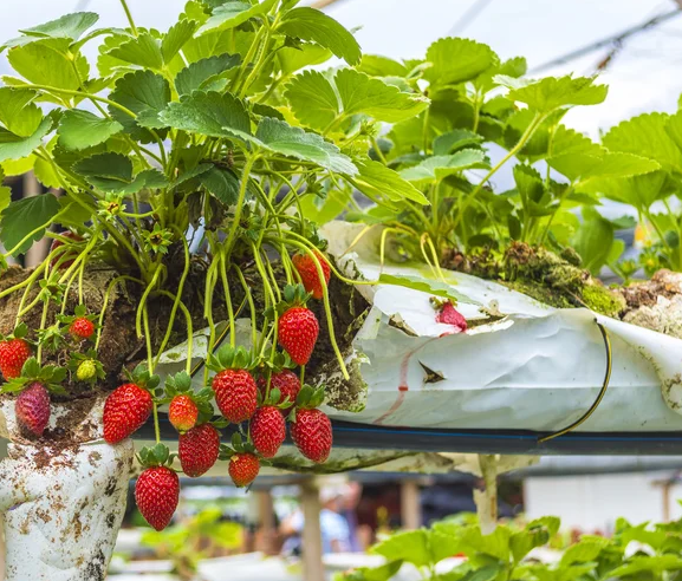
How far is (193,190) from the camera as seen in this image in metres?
0.66

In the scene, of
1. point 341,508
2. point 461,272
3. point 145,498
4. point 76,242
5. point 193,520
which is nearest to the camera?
point 145,498

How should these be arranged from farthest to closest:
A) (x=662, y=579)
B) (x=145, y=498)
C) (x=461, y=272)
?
1. (x=662, y=579)
2. (x=461, y=272)
3. (x=145, y=498)

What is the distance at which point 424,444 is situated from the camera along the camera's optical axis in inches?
32.3

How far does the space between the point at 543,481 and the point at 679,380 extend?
756cm

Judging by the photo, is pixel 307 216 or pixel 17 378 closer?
pixel 17 378

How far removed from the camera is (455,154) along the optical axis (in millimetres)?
896

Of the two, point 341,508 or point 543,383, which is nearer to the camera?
point 543,383

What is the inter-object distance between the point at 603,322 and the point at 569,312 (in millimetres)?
34

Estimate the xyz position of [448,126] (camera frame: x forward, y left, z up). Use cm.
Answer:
(106, -14, 21)

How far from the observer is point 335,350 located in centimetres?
66

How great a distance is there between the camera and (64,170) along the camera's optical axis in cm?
70

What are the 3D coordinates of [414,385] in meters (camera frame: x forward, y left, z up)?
(0.75, -0.07, -0.09)

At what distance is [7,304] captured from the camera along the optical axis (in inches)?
28.4

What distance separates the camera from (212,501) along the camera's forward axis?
7818mm

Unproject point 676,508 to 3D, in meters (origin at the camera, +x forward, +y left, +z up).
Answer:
(8.12, -3.36, -2.18)

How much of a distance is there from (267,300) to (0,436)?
0.23 m

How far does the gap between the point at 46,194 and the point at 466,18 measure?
2.57 metres

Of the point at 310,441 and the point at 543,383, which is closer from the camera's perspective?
the point at 310,441

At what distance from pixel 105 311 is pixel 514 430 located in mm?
432

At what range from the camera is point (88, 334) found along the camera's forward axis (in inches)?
24.4

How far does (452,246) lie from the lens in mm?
984

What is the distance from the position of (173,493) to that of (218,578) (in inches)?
123
